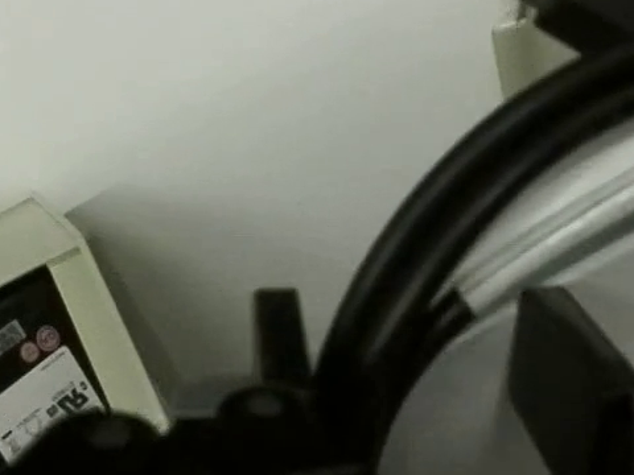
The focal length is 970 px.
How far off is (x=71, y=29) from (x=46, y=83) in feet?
0.104

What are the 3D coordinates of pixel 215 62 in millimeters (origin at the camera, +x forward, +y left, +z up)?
(547, 57, 96)

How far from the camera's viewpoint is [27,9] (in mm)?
498

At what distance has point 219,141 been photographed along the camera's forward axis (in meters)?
0.569

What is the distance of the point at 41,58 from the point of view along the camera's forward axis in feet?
1.680

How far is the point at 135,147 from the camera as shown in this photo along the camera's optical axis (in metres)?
0.553

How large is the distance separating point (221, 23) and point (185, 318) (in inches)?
7.48

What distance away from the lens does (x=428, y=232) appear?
158 mm

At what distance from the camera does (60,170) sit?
543 mm

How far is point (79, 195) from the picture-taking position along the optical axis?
0.554 m

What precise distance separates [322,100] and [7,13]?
0.184 metres

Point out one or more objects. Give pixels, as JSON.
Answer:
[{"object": "coiled black cable", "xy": [415, 259]}]

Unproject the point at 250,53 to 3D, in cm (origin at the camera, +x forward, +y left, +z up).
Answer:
(55.2, 3.8, 10.2)

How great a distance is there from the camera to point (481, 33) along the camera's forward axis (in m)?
0.599
